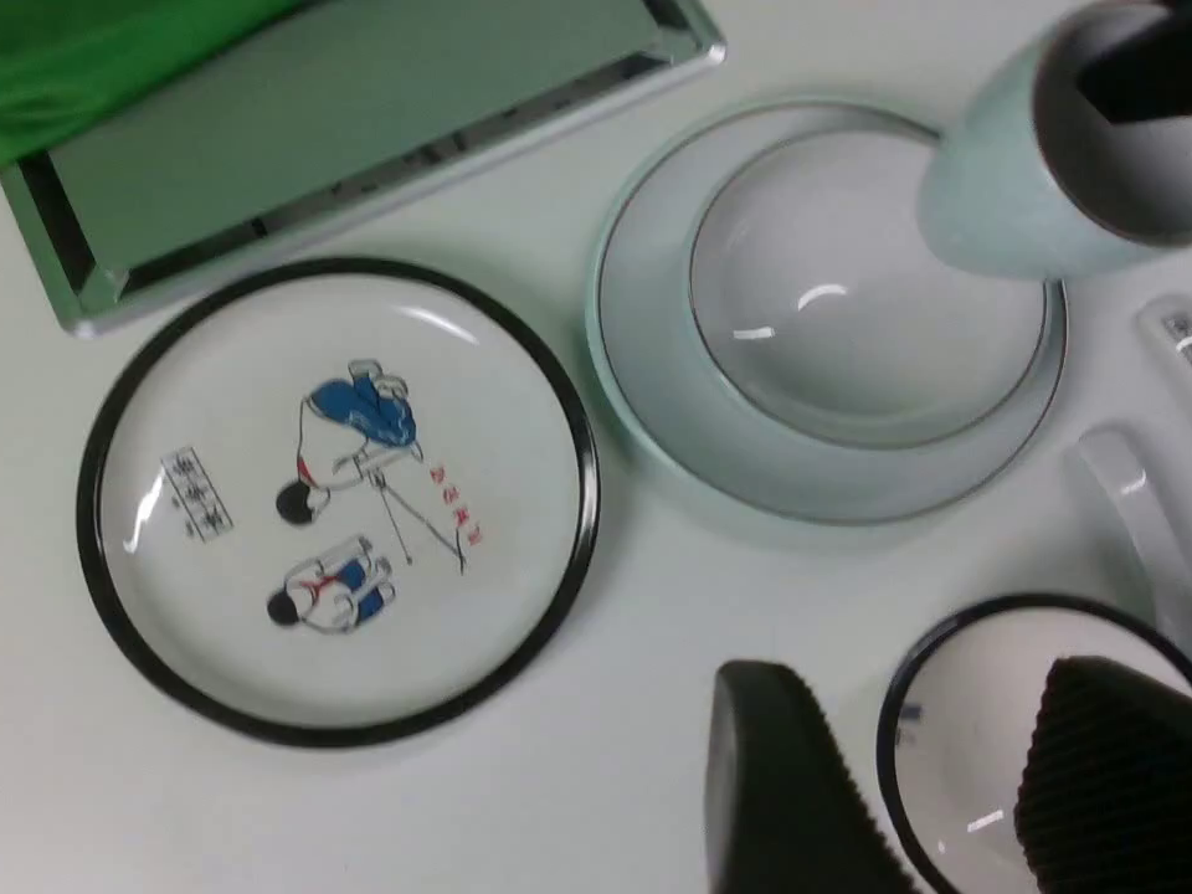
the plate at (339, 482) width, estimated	18.6 centimetres
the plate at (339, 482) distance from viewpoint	42.2 centimetres
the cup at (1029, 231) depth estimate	32.0 centimetres
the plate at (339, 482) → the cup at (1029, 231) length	24.4 centimetres
